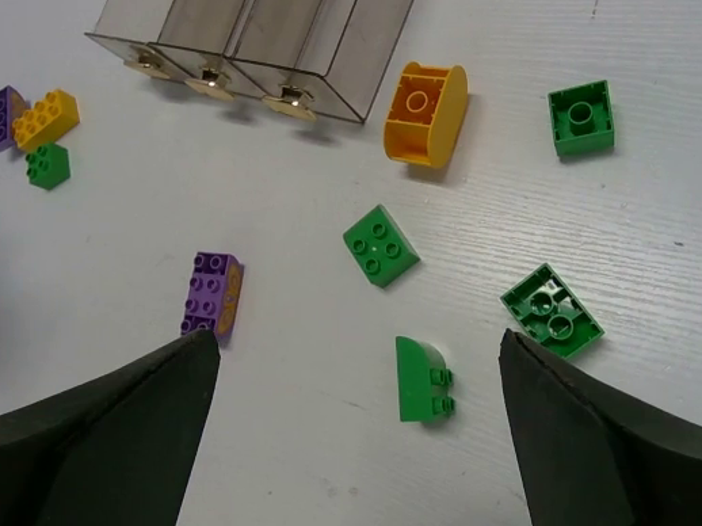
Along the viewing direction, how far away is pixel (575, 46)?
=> 12.7 in.
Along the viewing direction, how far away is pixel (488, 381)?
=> 11.8 in.
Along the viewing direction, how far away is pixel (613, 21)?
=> 12.4 in.
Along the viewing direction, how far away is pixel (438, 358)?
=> 12.1 in.
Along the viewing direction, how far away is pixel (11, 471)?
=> 2.7 in.
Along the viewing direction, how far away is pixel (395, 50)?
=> 15.0 in.
